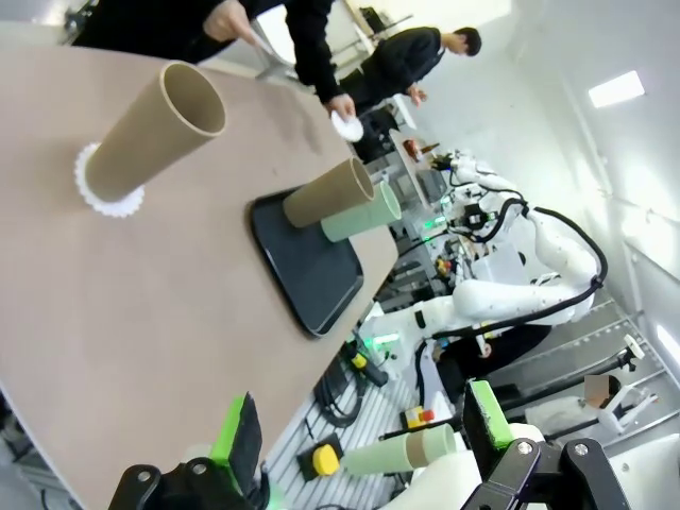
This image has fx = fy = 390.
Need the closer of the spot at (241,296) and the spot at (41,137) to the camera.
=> spot at (41,137)
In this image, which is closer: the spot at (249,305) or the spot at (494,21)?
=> spot at (249,305)
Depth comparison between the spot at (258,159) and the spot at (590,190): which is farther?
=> spot at (590,190)
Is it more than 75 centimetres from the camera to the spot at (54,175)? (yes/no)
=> no
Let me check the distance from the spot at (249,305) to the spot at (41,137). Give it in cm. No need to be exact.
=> 35
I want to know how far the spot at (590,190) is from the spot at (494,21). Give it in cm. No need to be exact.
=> 239
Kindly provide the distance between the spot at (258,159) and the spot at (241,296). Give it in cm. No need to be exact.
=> 30
